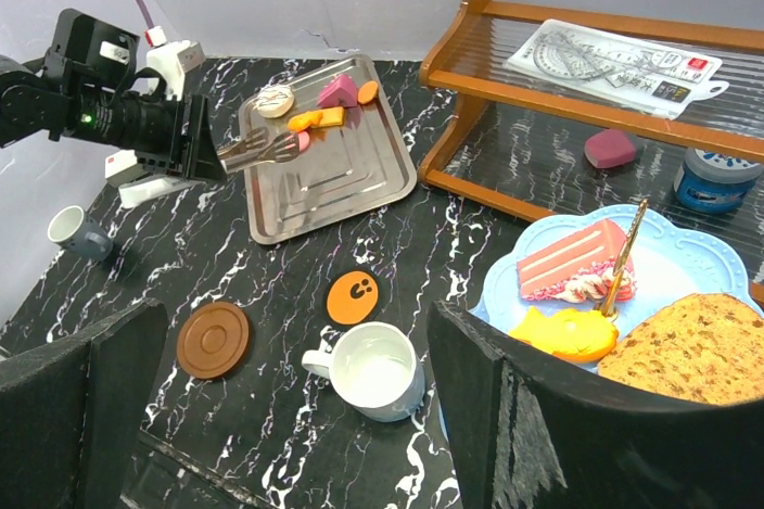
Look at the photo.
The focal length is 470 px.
In the horizontal range covered by the orange pastry and the cookie, is the orange pastry at the left or right end?
A: left
B: right
A
If the image were mistakenly rotated a full 360 degrees, which side of centre would the cookie land on, left or right?
A: left
B: right
B
Starting from the middle of the photo, should the arm slide right or left to touch the orange pastry?
A: right
B: left
A
